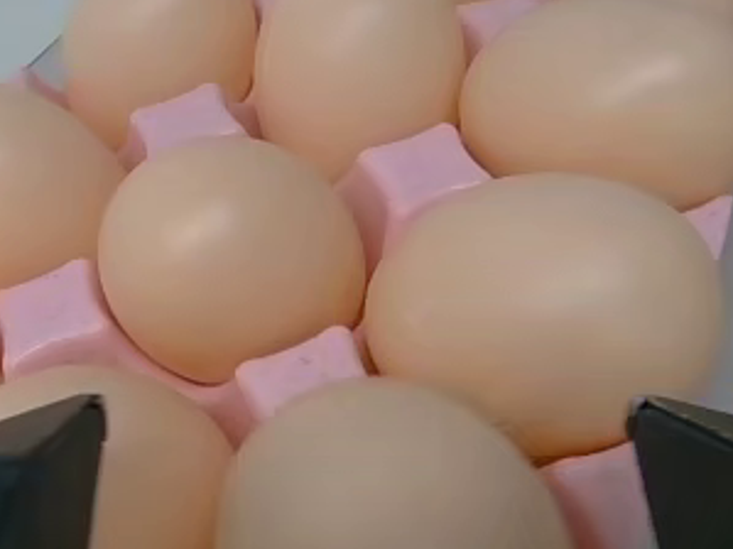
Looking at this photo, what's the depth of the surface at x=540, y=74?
6.3 inches.
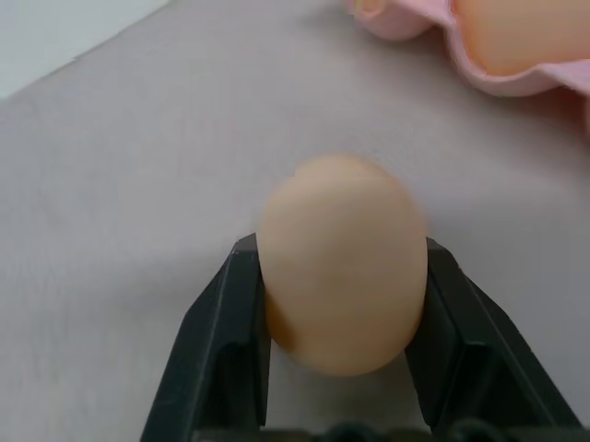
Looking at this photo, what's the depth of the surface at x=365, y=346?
2.7 inches.
